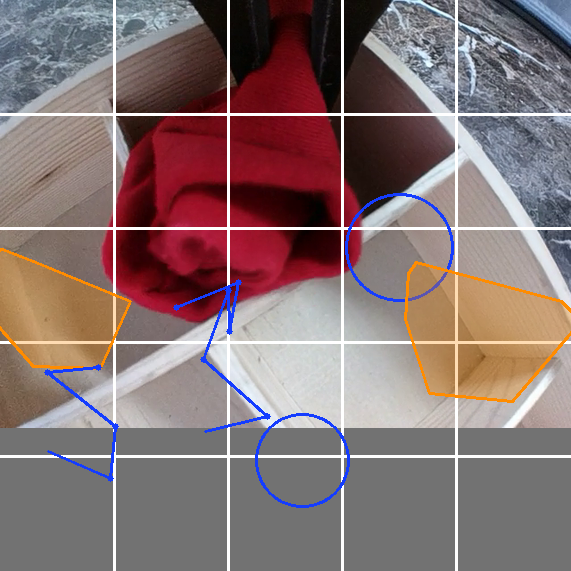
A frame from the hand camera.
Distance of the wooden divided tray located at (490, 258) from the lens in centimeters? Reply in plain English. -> 8 cm.
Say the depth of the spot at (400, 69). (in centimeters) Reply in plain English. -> I'd estimate 8 cm.
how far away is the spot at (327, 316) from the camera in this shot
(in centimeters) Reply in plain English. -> The camera is 10 cm from the spot at (327, 316).
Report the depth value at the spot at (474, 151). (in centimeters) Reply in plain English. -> That's 7 cm.
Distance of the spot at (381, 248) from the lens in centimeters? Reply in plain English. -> About 11 cm.
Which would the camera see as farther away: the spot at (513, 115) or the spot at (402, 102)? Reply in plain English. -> The spot at (513, 115) lies farther out.
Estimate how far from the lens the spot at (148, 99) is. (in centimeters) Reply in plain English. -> The depth is 9 cm.
